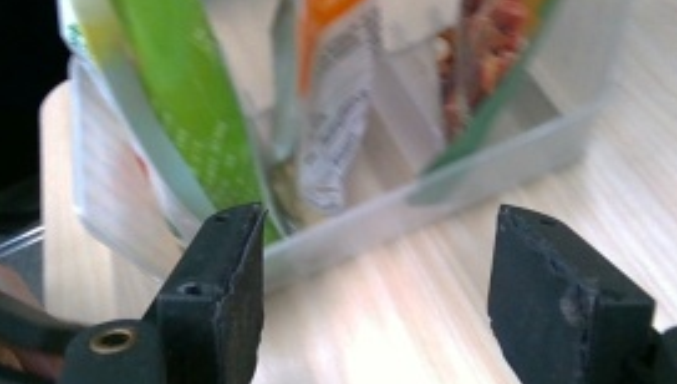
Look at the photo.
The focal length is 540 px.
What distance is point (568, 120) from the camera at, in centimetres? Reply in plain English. The distance from the camera to point (568, 120) is 22.9 centimetres.
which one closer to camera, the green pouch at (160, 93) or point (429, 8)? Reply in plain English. The green pouch at (160, 93) and point (429, 8) differ in depth, and the closer of them is the green pouch at (160, 93).
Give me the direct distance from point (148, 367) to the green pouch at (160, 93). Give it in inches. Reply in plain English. The estimated distance from the green pouch at (160, 93) to point (148, 367) is 6.0 inches.
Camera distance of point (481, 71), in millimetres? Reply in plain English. Point (481, 71) lies at roughly 226 millimetres from the camera.
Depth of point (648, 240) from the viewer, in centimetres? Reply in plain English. From the lens, point (648, 240) is about 24.4 centimetres away.
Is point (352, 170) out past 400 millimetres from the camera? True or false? False.
